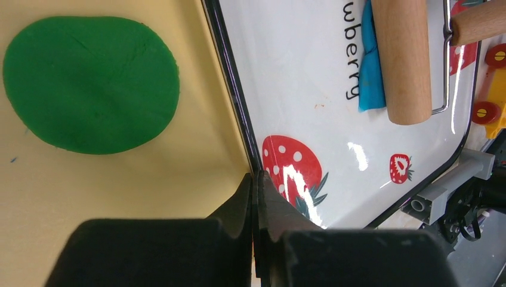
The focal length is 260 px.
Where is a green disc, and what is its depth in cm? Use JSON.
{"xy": [92, 77], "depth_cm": 10.7}
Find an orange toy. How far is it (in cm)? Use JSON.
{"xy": [489, 110], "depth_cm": 29.5}
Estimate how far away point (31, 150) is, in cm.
10.6
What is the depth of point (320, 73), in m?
0.171
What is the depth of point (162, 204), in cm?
14.2
